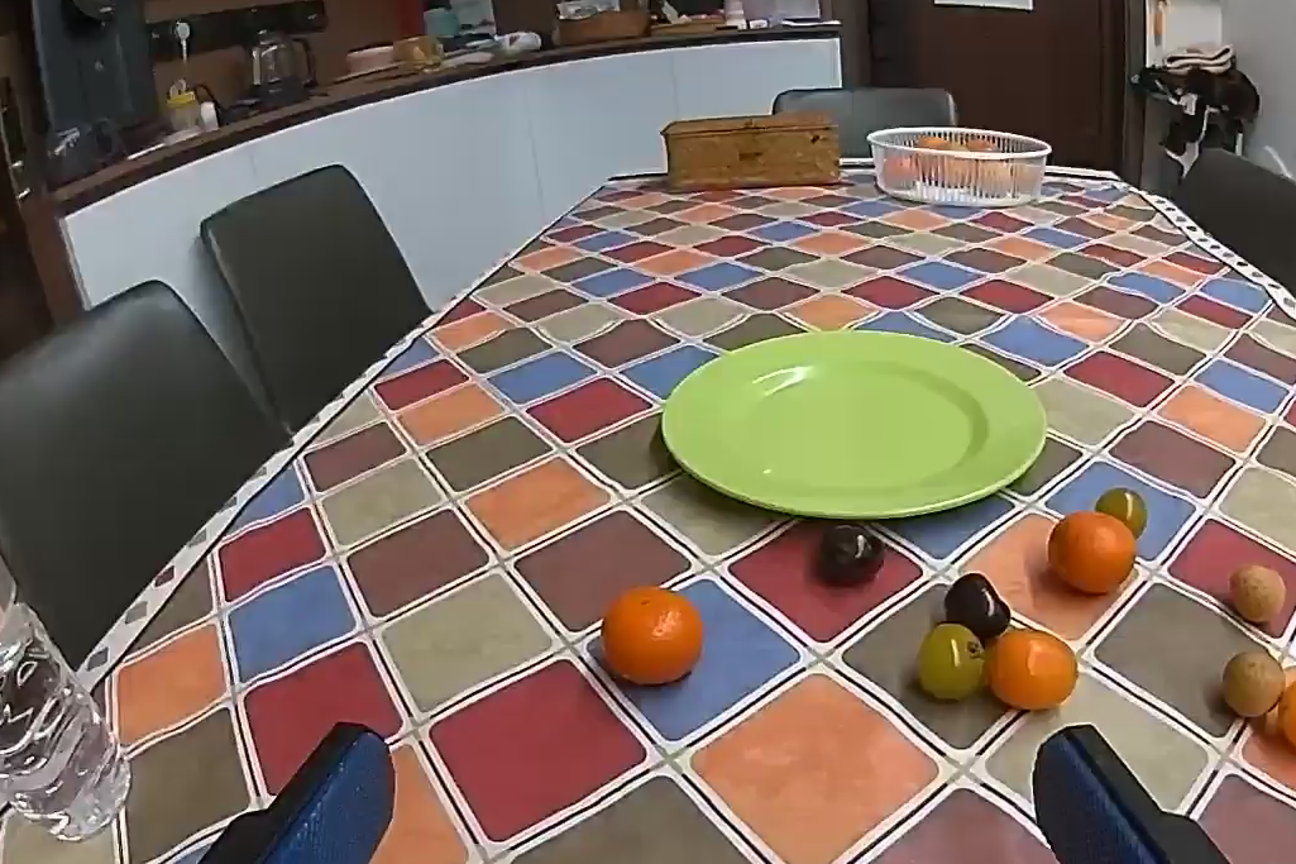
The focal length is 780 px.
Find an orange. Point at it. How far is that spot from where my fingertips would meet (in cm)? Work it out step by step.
Where the fingertips would meet: at (711, 713), depth ~ 13.1 cm
Orange: at (648, 629), depth ~ 29.0 cm
Forward = object depth - fingertip depth = 29.0 - 13.1 = 15.9 cm
Right of the fingertips ~ -2.4 cm
Down from the fingertips ~ 1.0 cm
Total distance = sqrt(forward**2 + right**2 + down**2) = sqrt(15.9**2 + (-2.4)**2 + 1.0**2) = 16.1 cm
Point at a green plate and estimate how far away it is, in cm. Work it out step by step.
Pixel: (845, 423)
Edge pixels: (663, 425), (1045, 425)
Size in pixels = 1045 - 663 = 382 px
True size ~ 21.8 cm
Depth = focal length * true size / size in pixels = 780 * 21.8 / 382 = 44.5 cm
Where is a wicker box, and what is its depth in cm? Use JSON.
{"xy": [788, 148], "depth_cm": 103.7}
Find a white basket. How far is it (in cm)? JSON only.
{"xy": [928, 166], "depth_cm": 91.9}
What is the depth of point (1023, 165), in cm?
90.0
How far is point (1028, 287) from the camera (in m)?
0.652
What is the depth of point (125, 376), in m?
0.687
